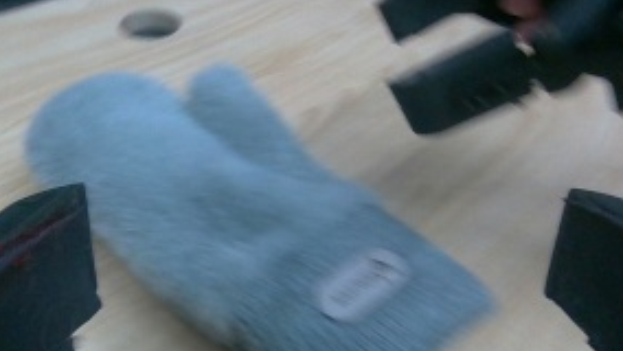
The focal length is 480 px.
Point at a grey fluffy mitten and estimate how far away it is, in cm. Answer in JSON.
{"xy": [251, 244], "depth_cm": 19.5}
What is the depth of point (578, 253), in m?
0.084
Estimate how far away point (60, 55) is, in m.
0.356
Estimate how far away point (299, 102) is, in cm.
33.8
